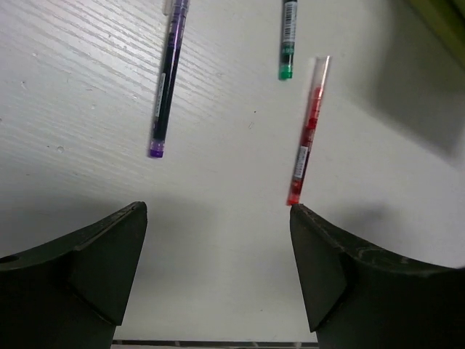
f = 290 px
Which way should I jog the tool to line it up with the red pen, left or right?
right
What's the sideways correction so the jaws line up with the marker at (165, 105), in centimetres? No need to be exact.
left by 4 cm
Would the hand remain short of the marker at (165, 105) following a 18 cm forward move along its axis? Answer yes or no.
no
